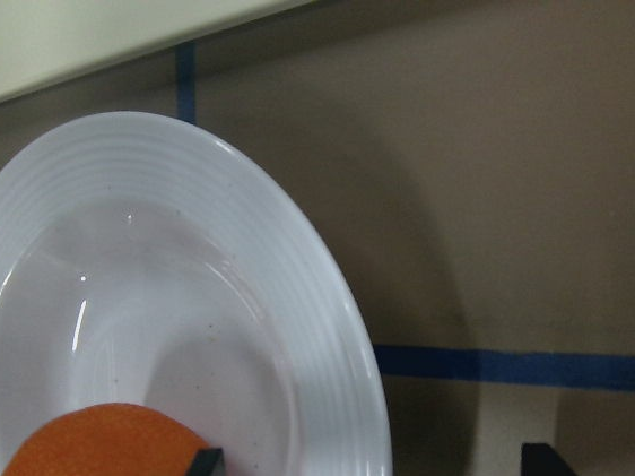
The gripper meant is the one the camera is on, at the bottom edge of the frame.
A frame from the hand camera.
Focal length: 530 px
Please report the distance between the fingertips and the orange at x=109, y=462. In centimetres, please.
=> 7.9 cm
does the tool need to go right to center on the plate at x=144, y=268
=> nope
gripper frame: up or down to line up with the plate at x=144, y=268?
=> up
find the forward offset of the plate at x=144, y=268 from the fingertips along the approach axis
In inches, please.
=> 2.1 in
